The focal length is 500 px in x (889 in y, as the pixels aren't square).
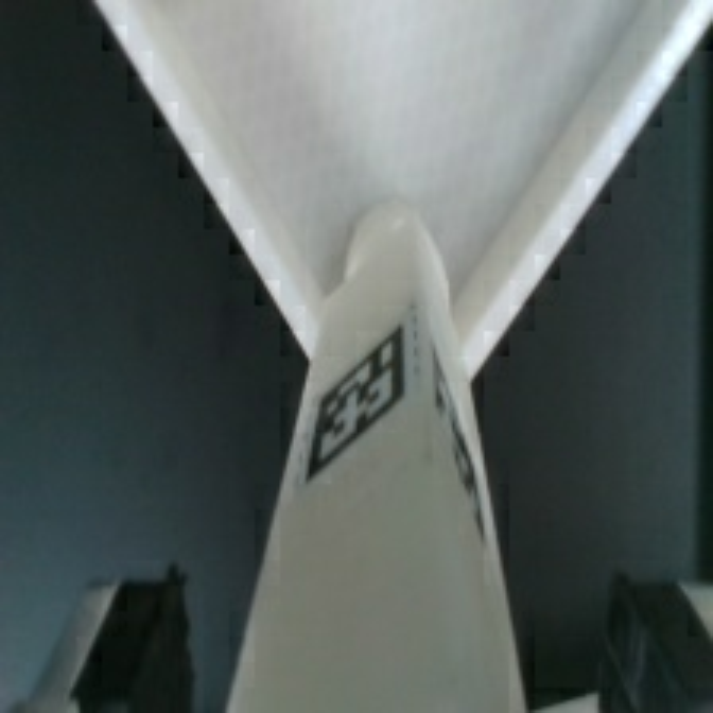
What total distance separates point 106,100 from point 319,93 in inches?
2.84

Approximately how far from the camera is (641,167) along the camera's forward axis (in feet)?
0.59

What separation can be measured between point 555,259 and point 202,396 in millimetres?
134

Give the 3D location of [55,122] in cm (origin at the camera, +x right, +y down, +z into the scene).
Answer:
(-10.4, -4.4, 17.2)

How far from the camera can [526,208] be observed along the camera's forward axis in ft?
0.58

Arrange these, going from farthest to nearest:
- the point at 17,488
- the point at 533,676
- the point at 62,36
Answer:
the point at 533,676, the point at 17,488, the point at 62,36

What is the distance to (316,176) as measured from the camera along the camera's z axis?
0.579ft

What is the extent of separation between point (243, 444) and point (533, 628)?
12.7 centimetres

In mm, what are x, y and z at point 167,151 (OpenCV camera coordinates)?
(-67, -39, 174)

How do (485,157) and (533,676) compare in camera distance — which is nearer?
(485,157)

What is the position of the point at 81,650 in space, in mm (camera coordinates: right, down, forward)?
(-40, 24, 72)

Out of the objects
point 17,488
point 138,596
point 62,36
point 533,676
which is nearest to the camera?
point 138,596

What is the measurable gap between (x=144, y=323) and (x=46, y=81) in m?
0.06

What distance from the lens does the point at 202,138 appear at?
0.16 m

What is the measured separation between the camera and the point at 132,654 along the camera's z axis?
0.237 ft

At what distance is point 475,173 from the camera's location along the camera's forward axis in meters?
0.18

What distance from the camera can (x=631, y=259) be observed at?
0.609ft

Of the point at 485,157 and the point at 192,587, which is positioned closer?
the point at 485,157

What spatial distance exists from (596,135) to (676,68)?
0.03 metres

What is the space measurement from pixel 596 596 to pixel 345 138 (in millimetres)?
148

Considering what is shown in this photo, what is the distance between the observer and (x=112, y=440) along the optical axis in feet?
0.63

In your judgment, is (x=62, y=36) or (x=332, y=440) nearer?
(x=332, y=440)

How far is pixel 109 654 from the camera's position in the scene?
0.236 feet
